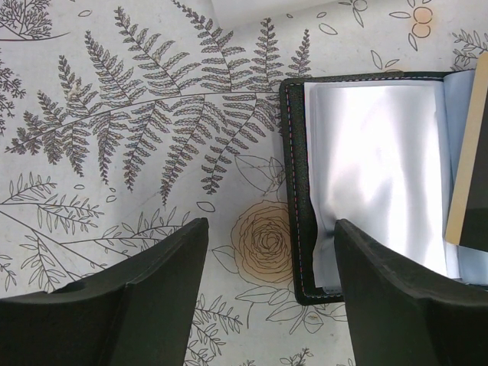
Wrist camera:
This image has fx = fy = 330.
- lateral correction for the black card holder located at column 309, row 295: right
